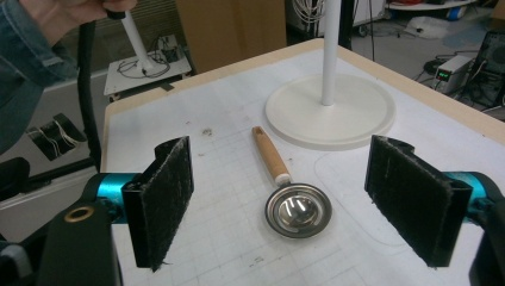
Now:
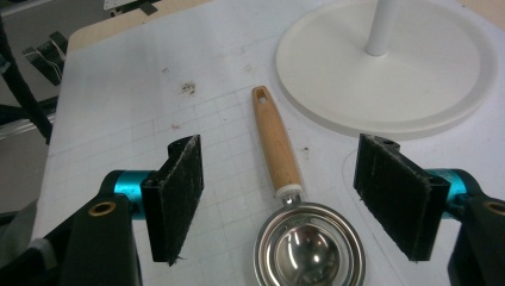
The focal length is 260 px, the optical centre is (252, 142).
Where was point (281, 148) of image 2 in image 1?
[275, 156]
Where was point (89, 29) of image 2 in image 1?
[123, 101]
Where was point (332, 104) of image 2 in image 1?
[304, 132]
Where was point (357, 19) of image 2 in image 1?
[315, 86]
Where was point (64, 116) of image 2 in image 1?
[114, 155]
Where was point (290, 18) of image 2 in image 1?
[271, 88]
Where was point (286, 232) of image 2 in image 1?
[283, 200]
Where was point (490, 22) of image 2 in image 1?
[392, 86]
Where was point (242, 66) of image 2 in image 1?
[242, 117]
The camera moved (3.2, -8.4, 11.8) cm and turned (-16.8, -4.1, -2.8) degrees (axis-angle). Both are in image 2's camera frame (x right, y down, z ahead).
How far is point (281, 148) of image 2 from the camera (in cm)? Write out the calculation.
In image 1: (275, 156)
Lens distortion: small
Corrected for the turn = (275, 156) rotated by (16.8, 4.1, 2.8) degrees = (296, 80)
Disparity in y = 80 - 148 = -68 px
Pixels from centre = 80 - 142 = -62 px
Depth = (focal length * move down - pixels from centre * move ahead) / disparity = (260 * (-8.4) - (-62) * 11.8) / (-68) = (-2184 - (-731.6)) / (-68) = -1452.4 / (-68) = 21.4 cm
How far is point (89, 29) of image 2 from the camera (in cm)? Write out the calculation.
In image 1: (123, 101)
Lens distortion: small
Corrected for the turn = (123, 101) rotated by (16.8, 4.1, 2.8) degrees = (138, 13)
Disparity in x = 138 - 89 = 49 px
Pixels from centre = 138 - 252 = -114 px
Depth = (focal length * move right - pixels from centre * move ahead) / disparity = (260 * 3.2 - (-114) * 11.8) / 49 = (832 - (-1345.2)) / 49 = 2177.2 / 49 = 44.4 cm
